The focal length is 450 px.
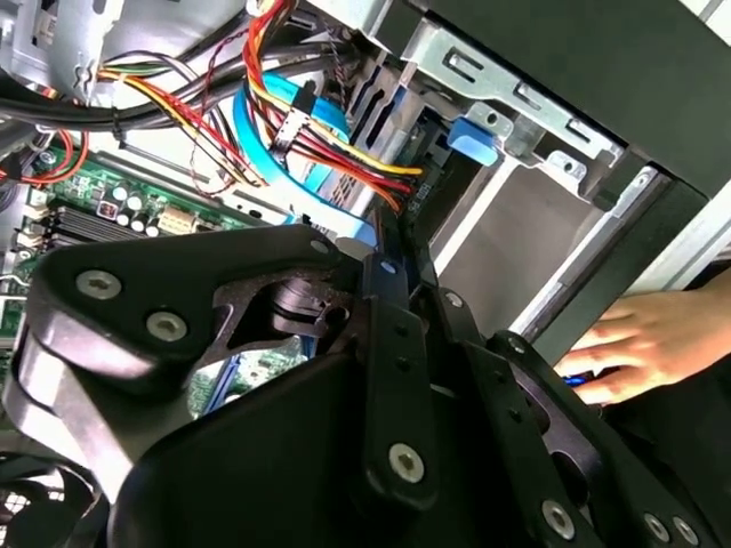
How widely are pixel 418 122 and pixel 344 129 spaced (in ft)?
0.17

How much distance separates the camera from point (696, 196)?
15.5 centimetres

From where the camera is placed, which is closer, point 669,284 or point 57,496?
point 57,496

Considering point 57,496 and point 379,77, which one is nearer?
point 379,77

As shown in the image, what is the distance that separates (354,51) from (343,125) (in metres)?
0.06

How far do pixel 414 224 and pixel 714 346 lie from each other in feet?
1.23

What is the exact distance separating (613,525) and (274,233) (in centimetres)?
8.9

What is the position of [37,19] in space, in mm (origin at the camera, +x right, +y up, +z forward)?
(-141, 109, 194)

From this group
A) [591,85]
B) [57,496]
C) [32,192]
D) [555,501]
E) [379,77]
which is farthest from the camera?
[57,496]

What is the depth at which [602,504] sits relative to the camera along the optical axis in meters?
0.09

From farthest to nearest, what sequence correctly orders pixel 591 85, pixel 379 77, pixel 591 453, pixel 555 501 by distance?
pixel 379 77 → pixel 591 85 → pixel 591 453 → pixel 555 501

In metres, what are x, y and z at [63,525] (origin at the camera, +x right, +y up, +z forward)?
(-0.202, -0.171, 0.301)

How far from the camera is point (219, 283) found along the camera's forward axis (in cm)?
8.4

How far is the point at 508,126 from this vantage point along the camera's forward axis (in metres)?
0.15

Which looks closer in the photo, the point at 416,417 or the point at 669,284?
the point at 416,417

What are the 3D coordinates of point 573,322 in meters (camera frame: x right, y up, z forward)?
(0.084, -0.020, 0.179)

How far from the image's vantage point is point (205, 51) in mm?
257

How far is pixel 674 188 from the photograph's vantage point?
0.15 meters

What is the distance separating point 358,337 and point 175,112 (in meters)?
0.17

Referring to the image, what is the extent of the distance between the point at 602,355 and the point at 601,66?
1.067 ft

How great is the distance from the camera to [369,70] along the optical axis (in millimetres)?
239

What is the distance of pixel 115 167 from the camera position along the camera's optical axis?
27.9 centimetres

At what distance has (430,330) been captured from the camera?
0.391 feet
